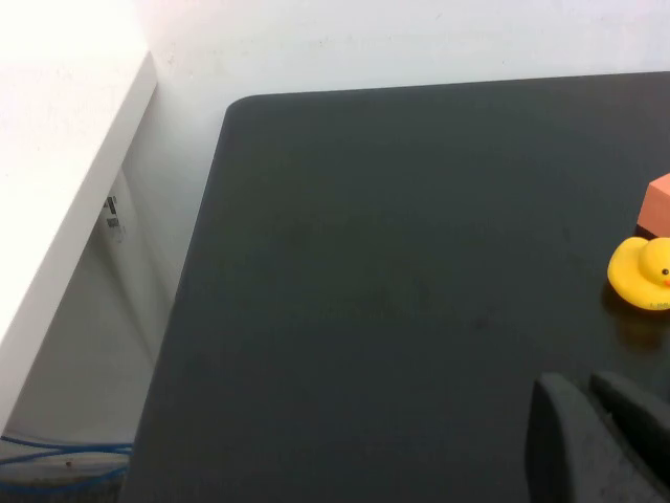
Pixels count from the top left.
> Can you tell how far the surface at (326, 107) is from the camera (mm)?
Around 703 mm
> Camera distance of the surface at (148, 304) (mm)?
Around 889 mm
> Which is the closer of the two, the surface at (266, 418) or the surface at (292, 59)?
The surface at (266, 418)
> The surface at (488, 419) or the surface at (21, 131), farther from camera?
The surface at (21, 131)
